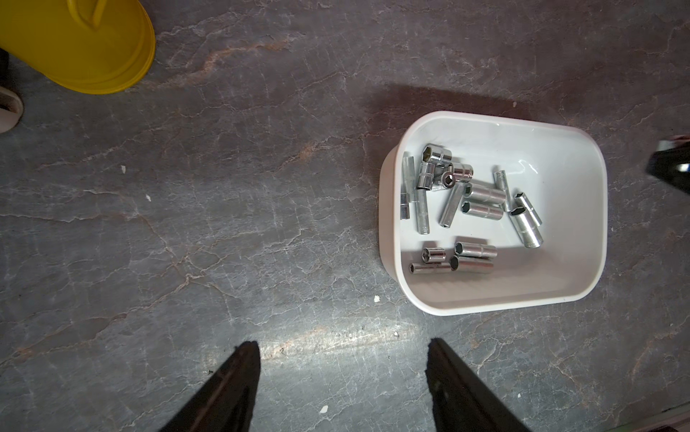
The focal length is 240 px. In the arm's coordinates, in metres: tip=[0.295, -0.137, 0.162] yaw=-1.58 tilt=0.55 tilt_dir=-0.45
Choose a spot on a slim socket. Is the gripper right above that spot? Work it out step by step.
Slim socket: pixel (480, 210)
Where the gripper would land: (304, 271)
Error right in the image ≈ 0.201 m
Error up in the image ≈ 0.059 m
Image right, in the arm's axes = (cos(yaw), sin(yaw)) = (cos(-1.58), sin(-1.58)) = (-0.009, -1.000)
Image up, in the arm's axes = (-sin(yaw), cos(yaw)) = (1.000, -0.009)
Move = error right × image right + error up × image up = 0.201 × (-0.009, -1.000) + 0.059 × (1.000, -0.009) = (0.057, -0.202) m
Target = tip + move = (0.295, -0.137) + (0.057, -0.202) = (0.352, -0.339) m
Length of the move = √(0.057² + (-0.202)²) = 0.210 m
Lined up (within 0.02 m)? 0.210 ≥ 0.02, so no
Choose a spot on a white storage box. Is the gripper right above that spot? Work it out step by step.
White storage box: pixel (550, 158)
Where the gripper would land: (304, 271)
Error right in the image ≈ 0.286 m
Error up in the image ≈ 0.118 m
Image right, in the arm's axes = (cos(yaw), sin(yaw)) = (cos(-1.58), sin(-1.58)) = (-0.009, -1.000)
Image up, in the arm's axes = (-sin(yaw), cos(yaw)) = (1.000, -0.009)
Move = error right × image right + error up × image up = 0.286 × (-0.009, -1.000) + 0.118 × (1.000, -0.009) = (0.115, -0.287) m
Target = tip + move = (0.295, -0.137) + (0.115, -0.287) = (0.410, -0.424) m
Length of the move = √(0.115² + (-0.287)²) = 0.309 m
Lined up (within 0.02 m)? 0.309 ≥ 0.02, so no
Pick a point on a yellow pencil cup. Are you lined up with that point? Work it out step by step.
Yellow pencil cup: pixel (87, 42)
Where the gripper would land: (304, 271)
Error right in the image ≈ -0.146 m
Error up in the image ≈ 0.157 m
Image right, in the arm's axes = (cos(yaw), sin(yaw)) = (cos(-1.58), sin(-1.58)) = (-0.009, -1.000)
Image up, in the arm's axes = (-sin(yaw), cos(yaw)) = (1.000, -0.009)
Move = error right × image right + error up × image up = -0.146 × (-0.009, -1.000) + 0.157 × (1.000, -0.009) = (0.158, 0.145) m
Target = tip + move = (0.295, -0.137) + (0.158, 0.145) = (0.453, 0.008) m
Length of the move = √(0.158² + 0.145²) = 0.214 m
Lined up (within 0.02 m)? 0.214 ≥ 0.02, so no
